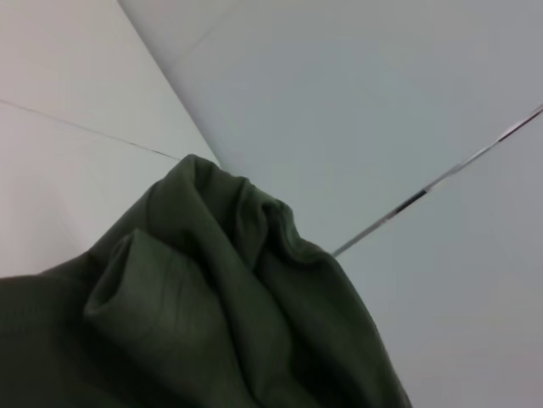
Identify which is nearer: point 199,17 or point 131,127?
point 131,127

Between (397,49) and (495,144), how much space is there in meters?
0.166

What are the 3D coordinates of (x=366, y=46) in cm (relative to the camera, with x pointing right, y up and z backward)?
(12.8, 20.5, -66.3)

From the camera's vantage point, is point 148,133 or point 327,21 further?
point 327,21

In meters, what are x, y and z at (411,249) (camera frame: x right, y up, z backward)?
(0.177, -0.051, -0.626)

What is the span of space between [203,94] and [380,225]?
316 mm

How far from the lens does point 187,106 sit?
755 mm

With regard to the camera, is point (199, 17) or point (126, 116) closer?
point (126, 116)

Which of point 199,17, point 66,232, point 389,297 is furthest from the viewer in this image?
point 199,17

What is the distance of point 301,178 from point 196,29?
0.277 metres

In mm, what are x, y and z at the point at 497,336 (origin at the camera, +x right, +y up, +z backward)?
(261, -145, -588)

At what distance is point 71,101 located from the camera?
46.8cm

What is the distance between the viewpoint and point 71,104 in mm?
466

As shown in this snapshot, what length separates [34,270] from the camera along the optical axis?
0.964 feet

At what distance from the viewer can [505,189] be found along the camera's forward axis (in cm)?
59.3

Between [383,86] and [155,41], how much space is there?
0.354 meters

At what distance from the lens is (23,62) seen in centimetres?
44.0

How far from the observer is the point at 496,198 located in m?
0.595

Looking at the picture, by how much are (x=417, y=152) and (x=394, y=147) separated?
28mm

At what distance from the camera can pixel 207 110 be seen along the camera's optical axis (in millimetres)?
743

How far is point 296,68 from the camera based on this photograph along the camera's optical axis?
0.697 m

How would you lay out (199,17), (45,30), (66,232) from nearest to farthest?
(66,232) < (45,30) < (199,17)

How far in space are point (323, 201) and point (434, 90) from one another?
190 millimetres
